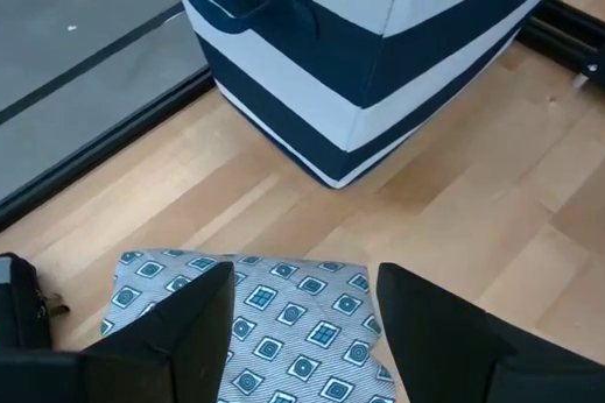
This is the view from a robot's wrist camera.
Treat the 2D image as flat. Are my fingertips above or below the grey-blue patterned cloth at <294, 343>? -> above
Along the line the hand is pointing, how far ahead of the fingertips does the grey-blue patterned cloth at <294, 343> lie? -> 137 millimetres
